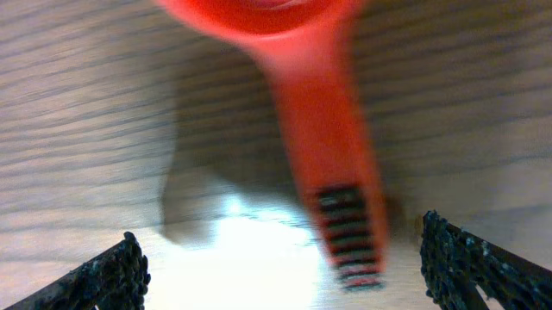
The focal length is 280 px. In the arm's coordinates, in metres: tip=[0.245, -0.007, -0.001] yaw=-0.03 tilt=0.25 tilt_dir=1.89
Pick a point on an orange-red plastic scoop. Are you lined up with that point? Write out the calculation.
Orange-red plastic scoop: at (291, 33)
Going straight down, the gripper lands at: (276, 235)
Offset right in the picture ≈ 0.006 m
Offset up in the picture ≈ 0.072 m
Picture right, in the arm's axes = (cos(yaw), sin(yaw)) = (cos(-0.03), sin(-0.03)) = (1.000, -0.030)
Picture up, in the arm's axes = (-sin(yaw), cos(yaw)) = (0.030, 1.000)
Move = offset right × picture right + offset up × picture up = 0.006 × (1.000, -0.030) + 0.072 × (0.030, 1.000) = (0.008, 0.072) m
New position = tip + move = (0.245, -0.007) + (0.008, 0.072) = (0.253, 0.065) m
Distance to move = √(0.008² + 0.072²) = 0.072 m
Lined up (within 0.02 m)? 0.072 ≥ 0.02, so no
